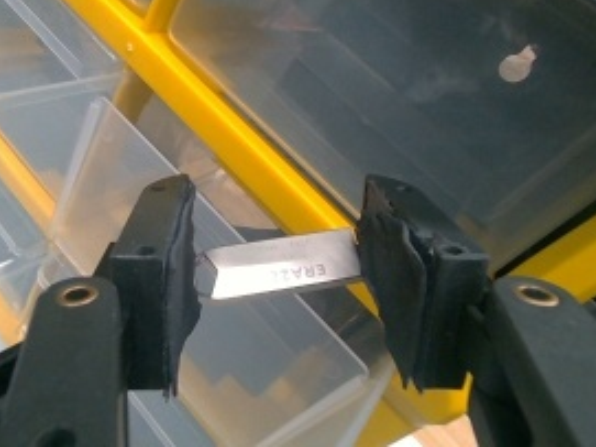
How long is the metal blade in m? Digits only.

0.030

